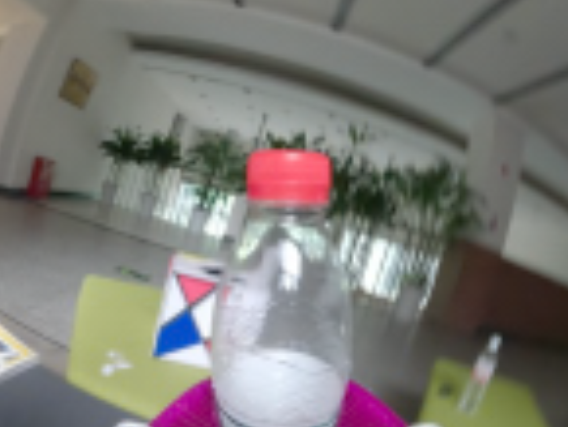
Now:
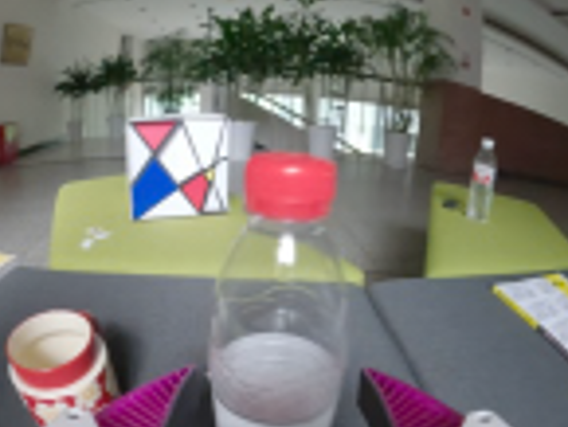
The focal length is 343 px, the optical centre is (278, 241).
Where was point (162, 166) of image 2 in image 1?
[193, 319]
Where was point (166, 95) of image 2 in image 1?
[202, 192]
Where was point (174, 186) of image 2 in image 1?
[199, 339]
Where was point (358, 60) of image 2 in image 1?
[392, 209]
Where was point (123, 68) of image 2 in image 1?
[169, 151]
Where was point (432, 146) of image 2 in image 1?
[444, 301]
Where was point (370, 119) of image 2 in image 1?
[391, 259]
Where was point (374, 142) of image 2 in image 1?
[389, 284]
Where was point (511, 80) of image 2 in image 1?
[533, 239]
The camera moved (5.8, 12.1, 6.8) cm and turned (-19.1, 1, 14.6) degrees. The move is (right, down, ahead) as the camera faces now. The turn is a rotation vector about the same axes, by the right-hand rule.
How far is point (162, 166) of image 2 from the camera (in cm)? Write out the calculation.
Same point in image 1: (193, 319)
Lens distortion: too large to triangulate
Estimated depth ≈ 65.7 cm
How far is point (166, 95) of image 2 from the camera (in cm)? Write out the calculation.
Same point in image 1: (202, 192)
Lens distortion: too large to triangulate
Estimated depth ≈ 539.1 cm
